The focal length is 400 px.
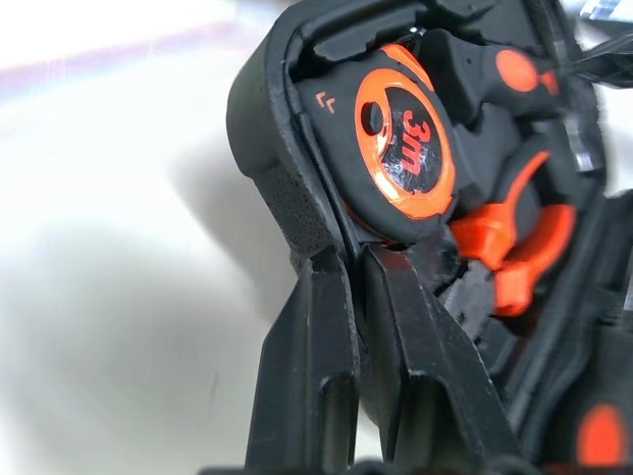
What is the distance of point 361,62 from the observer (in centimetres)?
11.1

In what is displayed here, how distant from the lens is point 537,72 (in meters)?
0.178

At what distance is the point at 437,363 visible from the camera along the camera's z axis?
2.41 inches

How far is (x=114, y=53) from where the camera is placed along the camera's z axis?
0.209 meters

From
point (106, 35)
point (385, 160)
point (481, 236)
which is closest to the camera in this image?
point (385, 160)

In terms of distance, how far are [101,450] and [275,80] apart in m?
0.106

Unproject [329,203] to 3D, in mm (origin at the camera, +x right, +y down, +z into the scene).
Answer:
(3, -8, 95)

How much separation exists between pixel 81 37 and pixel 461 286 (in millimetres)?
221

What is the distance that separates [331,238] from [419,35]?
3.63 inches

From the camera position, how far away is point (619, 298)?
0.494ft

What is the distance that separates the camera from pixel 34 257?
133 millimetres

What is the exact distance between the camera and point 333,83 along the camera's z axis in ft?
0.331

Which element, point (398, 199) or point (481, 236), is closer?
point (398, 199)

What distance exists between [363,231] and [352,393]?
4.9 cm

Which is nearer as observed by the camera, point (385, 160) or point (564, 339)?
point (385, 160)

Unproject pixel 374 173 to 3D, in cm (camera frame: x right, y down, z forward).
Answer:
(1.5, -1.6, 10.2)

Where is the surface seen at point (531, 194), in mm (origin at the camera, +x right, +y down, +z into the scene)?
(92, -19, 172)

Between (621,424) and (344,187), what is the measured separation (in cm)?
11.4

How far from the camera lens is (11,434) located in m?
0.105

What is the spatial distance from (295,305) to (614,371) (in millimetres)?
121

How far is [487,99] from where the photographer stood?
0.156 meters

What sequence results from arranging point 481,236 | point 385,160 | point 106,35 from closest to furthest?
1. point 385,160
2. point 481,236
3. point 106,35

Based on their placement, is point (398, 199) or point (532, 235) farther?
point (532, 235)
